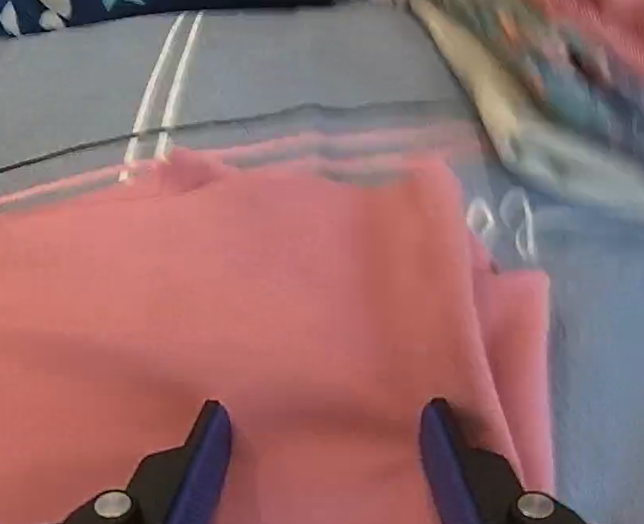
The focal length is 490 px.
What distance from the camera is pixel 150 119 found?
19.9 centimetres

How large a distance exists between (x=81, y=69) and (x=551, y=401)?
27.5 centimetres

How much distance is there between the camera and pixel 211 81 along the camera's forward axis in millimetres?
217

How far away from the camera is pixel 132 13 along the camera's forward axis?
308 mm

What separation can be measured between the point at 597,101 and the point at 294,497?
0.506ft

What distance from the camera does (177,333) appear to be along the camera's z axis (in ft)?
0.420

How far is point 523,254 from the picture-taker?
14.9cm

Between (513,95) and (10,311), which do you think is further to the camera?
(513,95)

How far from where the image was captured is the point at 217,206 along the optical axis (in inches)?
6.11

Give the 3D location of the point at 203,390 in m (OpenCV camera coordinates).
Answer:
(-0.030, 0.032, 0.118)

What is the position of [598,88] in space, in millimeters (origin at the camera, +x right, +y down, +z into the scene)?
(93, -60, 140)

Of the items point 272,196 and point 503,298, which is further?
point 272,196

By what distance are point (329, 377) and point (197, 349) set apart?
3.6 cm

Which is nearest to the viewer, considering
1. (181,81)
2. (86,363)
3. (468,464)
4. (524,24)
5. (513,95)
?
(468,464)

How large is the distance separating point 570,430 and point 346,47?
20.6cm

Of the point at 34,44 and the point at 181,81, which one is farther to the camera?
the point at 34,44

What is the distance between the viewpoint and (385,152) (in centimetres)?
17.8

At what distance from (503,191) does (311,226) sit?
0.239 ft

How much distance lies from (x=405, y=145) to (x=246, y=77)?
88mm

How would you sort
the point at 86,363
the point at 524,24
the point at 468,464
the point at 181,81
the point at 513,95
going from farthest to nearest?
the point at 181,81
the point at 513,95
the point at 524,24
the point at 86,363
the point at 468,464

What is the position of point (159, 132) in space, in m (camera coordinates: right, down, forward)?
(-0.068, -0.054, 0.192)

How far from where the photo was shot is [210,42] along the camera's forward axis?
0.246 metres

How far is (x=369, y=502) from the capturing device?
10.0cm
